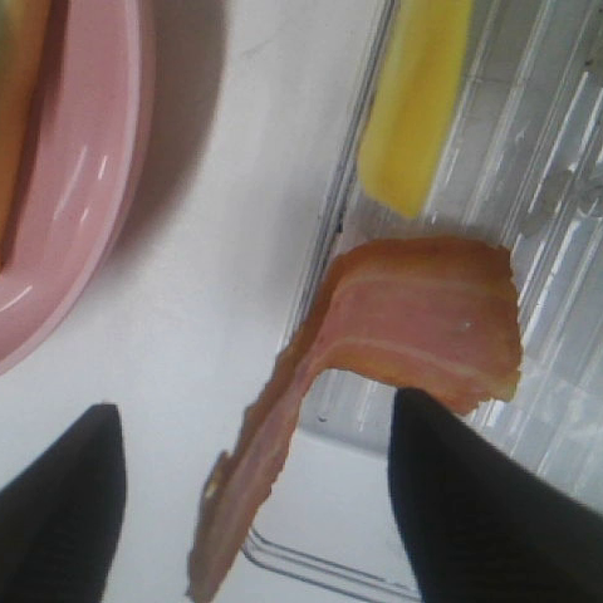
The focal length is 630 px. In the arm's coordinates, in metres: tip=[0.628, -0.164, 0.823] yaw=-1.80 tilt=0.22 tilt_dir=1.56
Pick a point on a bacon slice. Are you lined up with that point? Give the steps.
Bacon slice: at (416, 313)
Where the gripper would land: (245, 441)
Gap right in the picture ~ 0.035 m
Gap up in the picture ~ -0.001 m
Picture right, in the arm's axes = (cos(yaw), sin(yaw)) = (cos(-1.80), sin(-1.80)) = (-0.227, -0.974)
Picture up, in the arm's axes = (-sin(yaw), cos(yaw)) = (0.974, -0.227)
Move = gap right * picture right + gap up * picture up = 0.035 * (-0.227, -0.974) + (-0.001) * (0.974, -0.227) = (-0.009, -0.034) m
Target = tip + move = (0.628, -0.164) + (-0.009, -0.034) = (0.619, -0.198) m
Length of the move = sqrt((-0.009)**2 + (-0.034)**2) = 0.035 m
Lined up (within 0.02 m)? 0.035 >= 0.02, so no
